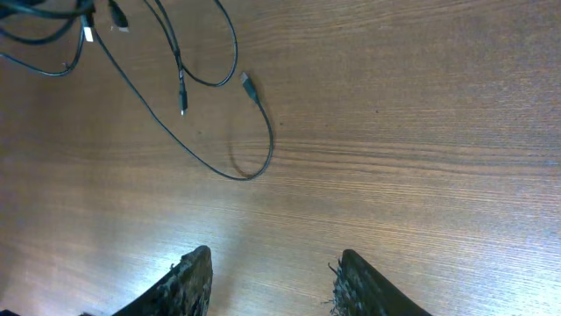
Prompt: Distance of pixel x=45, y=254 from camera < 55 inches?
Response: yes

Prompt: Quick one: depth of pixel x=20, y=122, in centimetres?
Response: Pixel x=20, y=122 sits about 68.5 centimetres away.

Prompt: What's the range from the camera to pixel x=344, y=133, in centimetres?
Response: 35.7 centimetres from the camera.

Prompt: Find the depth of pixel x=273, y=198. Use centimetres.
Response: Roughly 39.9 centimetres from the viewpoint.

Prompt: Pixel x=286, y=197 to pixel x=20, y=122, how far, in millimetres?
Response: Approximately 716 millimetres.

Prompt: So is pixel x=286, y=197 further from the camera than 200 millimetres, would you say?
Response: yes

